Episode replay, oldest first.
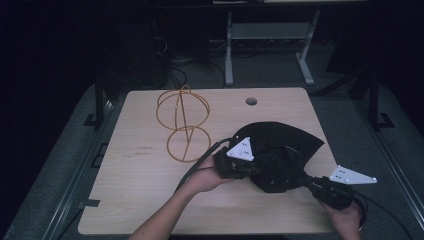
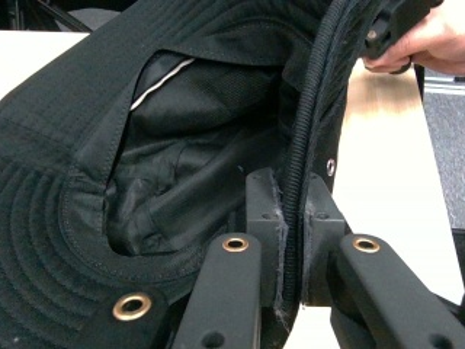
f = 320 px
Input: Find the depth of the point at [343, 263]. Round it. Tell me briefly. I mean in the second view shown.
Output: Looks like 7 cm.
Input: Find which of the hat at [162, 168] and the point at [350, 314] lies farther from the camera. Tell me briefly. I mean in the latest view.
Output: The hat at [162, 168], by depth.
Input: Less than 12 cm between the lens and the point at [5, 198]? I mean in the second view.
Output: no
